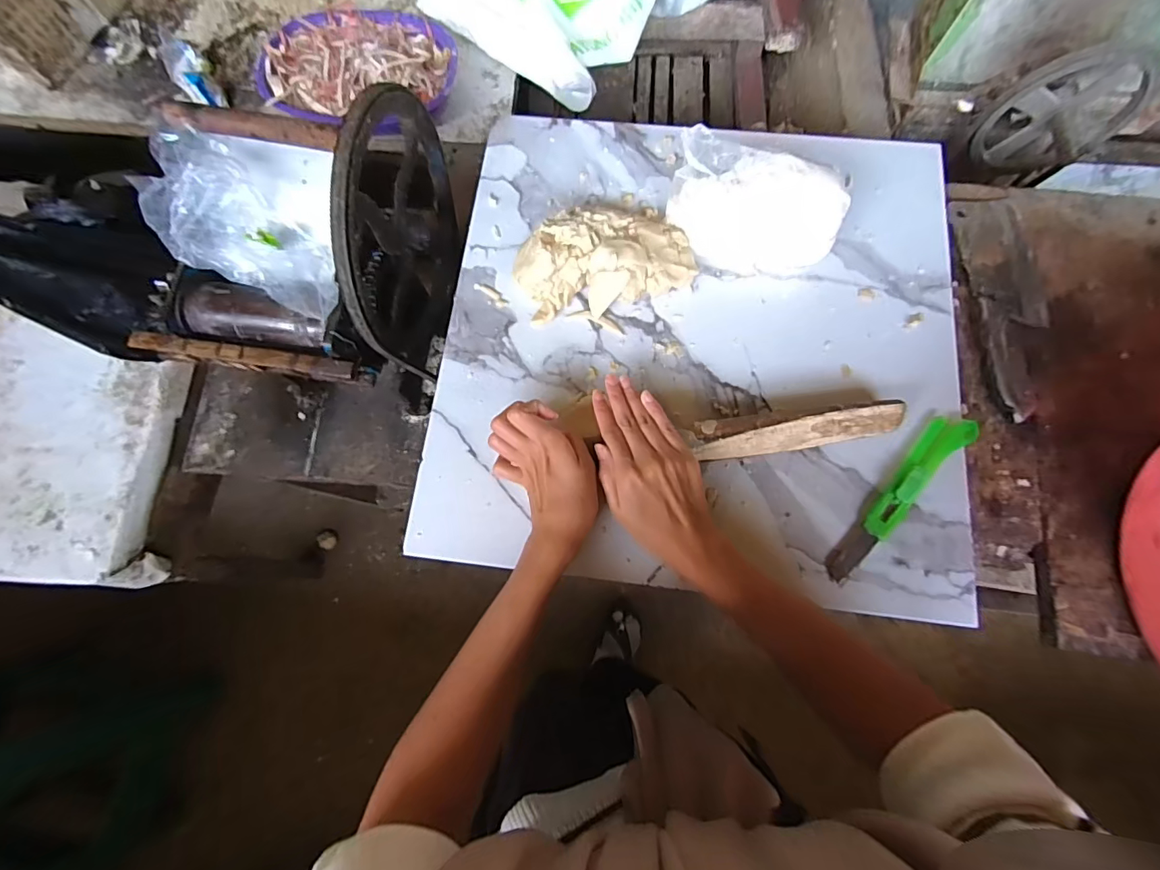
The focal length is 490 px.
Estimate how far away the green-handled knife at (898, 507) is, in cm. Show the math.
Edges: (967, 419), (827, 573)
Actual span across the view ≈ 18.2 cm
Apparent span = √((967 - 827)² + (573 - 419)²) = 208 px
Depth = focal length × actual span / apparent span = 490 × 18.2 / 208 = 42.9 cm
